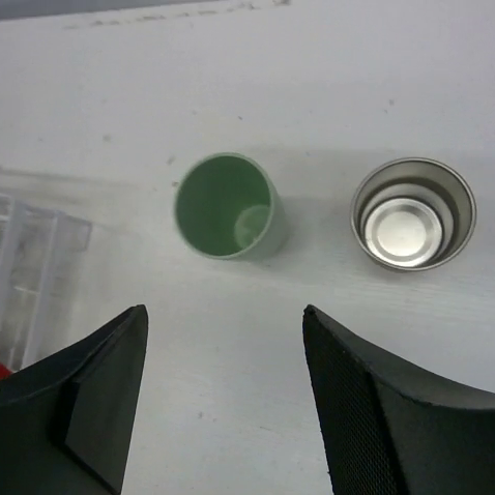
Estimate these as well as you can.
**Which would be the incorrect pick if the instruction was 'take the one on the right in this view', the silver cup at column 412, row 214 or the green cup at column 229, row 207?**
the green cup

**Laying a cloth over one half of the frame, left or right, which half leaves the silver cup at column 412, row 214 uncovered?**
left

